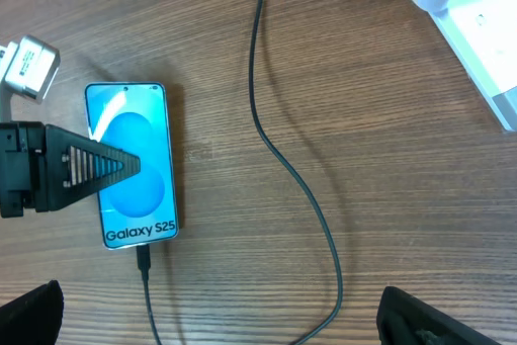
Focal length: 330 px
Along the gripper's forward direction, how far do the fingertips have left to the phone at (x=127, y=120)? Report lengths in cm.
21.5 cm.

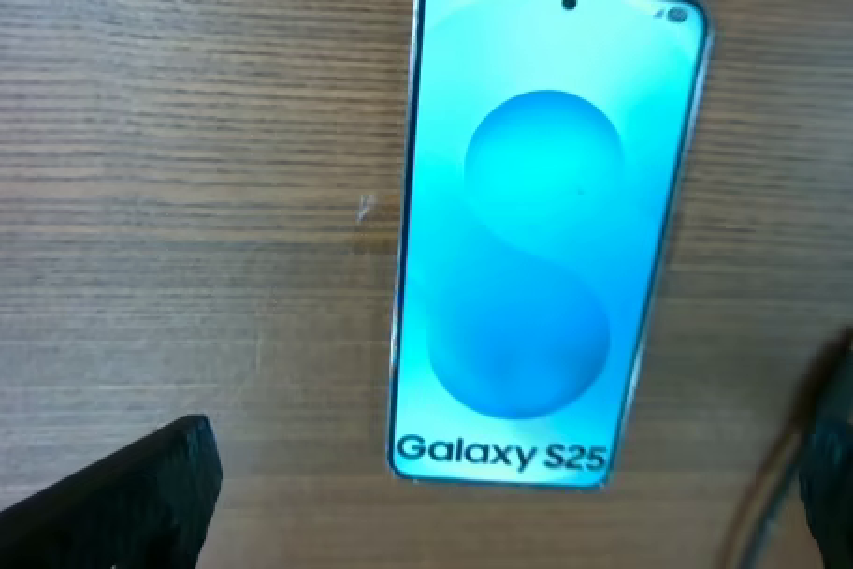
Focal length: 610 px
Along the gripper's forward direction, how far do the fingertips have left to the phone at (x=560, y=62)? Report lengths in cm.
7.8 cm.

